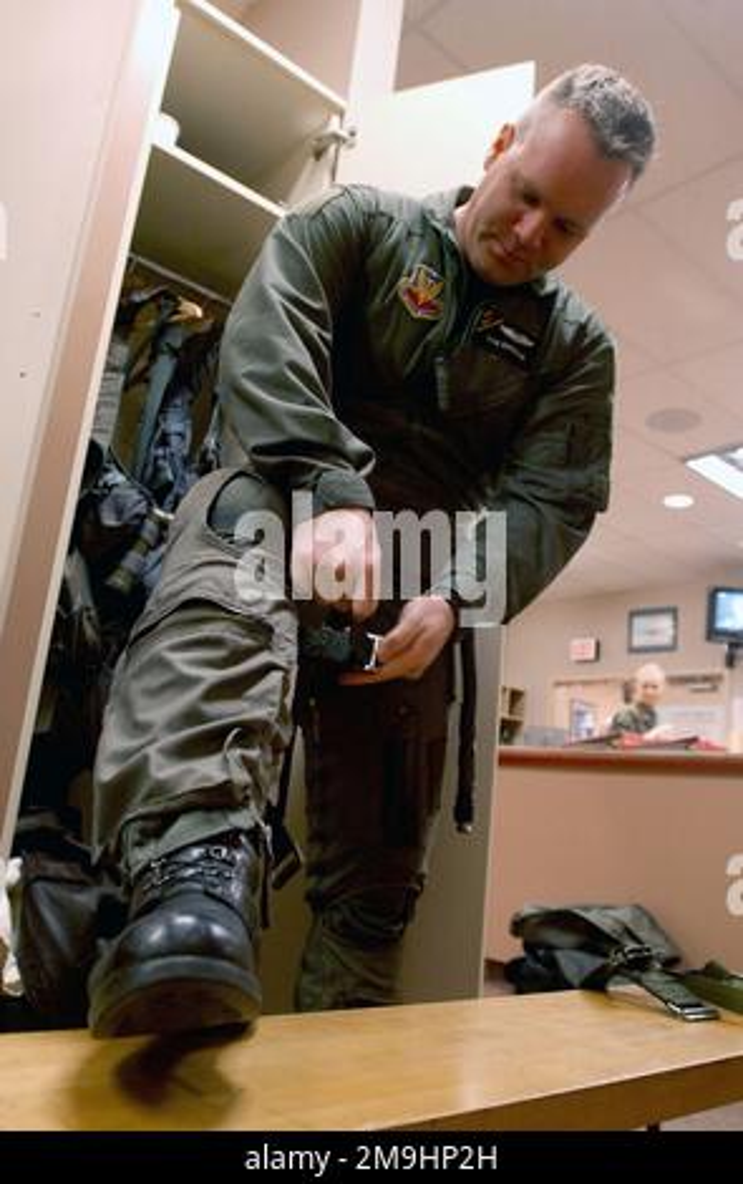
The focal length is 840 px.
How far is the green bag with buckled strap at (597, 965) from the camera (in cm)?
141.6
